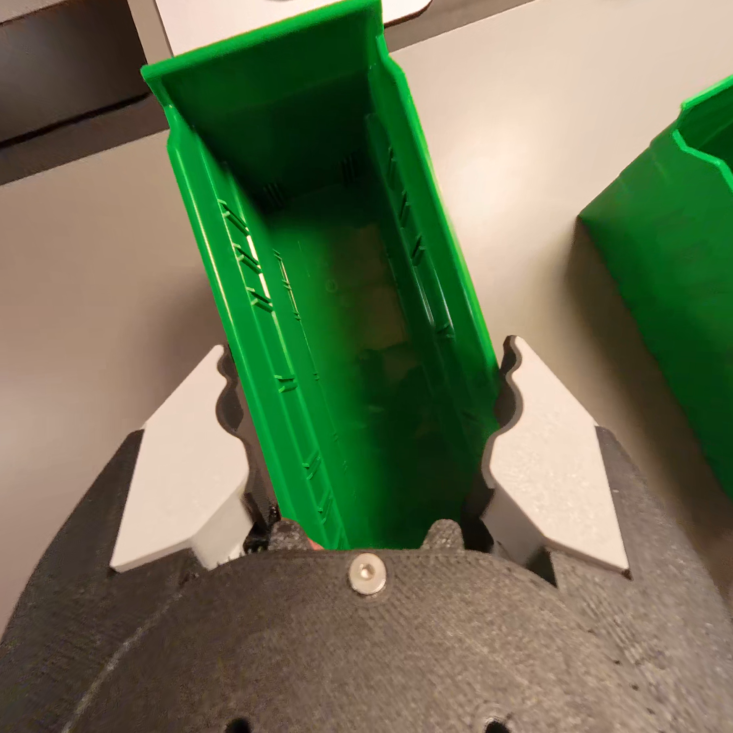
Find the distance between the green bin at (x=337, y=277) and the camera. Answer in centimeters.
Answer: 22.1
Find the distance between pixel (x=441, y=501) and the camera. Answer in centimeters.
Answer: 21.4
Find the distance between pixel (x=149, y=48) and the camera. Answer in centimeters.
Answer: 25.9
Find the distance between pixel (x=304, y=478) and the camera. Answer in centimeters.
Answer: 15.0
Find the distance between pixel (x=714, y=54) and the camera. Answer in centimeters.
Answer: 25.0
